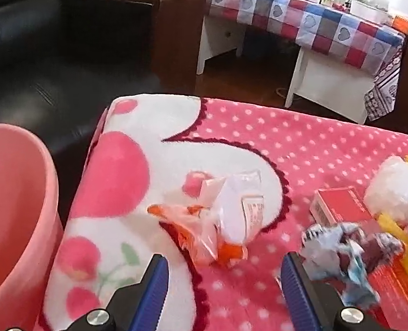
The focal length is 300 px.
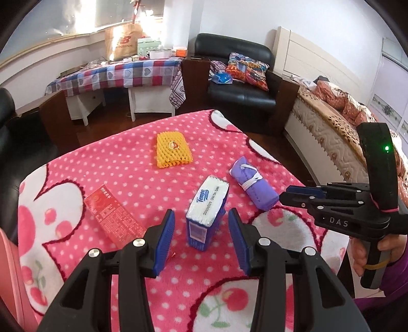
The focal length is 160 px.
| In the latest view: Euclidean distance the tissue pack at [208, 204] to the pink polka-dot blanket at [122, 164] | 18.8cm. |
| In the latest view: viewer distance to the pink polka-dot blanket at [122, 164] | 25.0cm. |
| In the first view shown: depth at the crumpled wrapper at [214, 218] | 17.8cm. |
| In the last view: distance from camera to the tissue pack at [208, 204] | 13.8cm. |
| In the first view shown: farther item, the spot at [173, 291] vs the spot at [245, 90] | The spot at [245, 90]. |
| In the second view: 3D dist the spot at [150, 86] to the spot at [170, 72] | 19.9cm. |
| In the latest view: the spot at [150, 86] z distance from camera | 102.5cm. |
